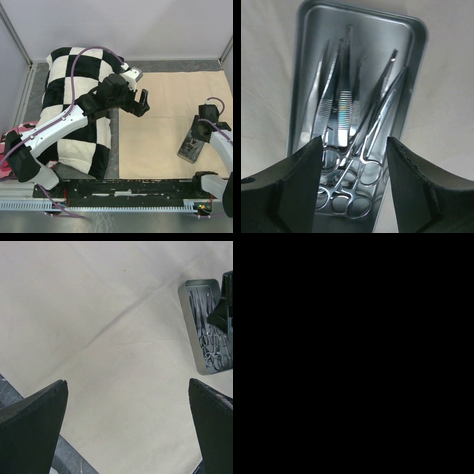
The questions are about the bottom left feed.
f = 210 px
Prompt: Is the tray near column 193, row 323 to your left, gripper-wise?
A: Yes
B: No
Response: B: No

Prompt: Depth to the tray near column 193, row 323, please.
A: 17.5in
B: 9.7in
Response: A: 17.5in

